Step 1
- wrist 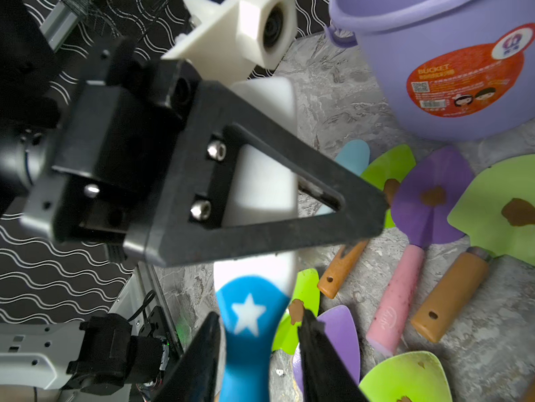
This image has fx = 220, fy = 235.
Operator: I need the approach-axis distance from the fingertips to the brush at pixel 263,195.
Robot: 1.8cm.
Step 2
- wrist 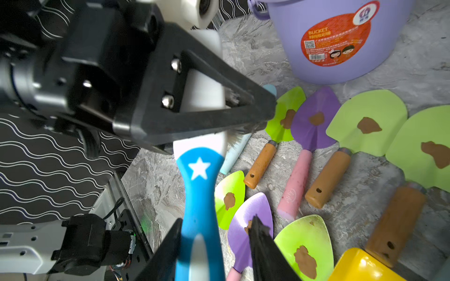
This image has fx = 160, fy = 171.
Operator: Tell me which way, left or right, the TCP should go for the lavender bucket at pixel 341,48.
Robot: Right.
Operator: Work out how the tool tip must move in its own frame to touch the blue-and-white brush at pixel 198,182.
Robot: 1.6cm left, 3.0cm up and 0.4cm forward.
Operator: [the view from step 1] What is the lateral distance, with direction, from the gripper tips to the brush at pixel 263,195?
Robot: 0.4cm left.
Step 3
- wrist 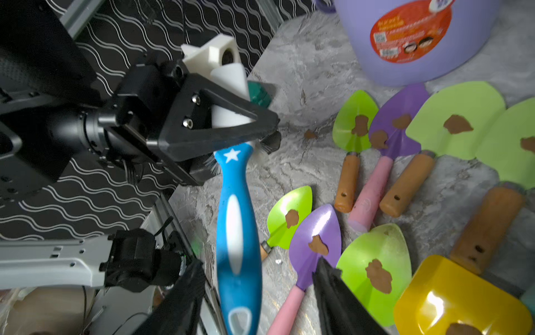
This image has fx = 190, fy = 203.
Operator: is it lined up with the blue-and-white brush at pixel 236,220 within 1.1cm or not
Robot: No.
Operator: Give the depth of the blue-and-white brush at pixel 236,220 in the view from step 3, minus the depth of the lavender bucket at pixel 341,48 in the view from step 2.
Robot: -11.3cm.
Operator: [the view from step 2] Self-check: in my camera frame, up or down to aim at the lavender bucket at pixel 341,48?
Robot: Up.
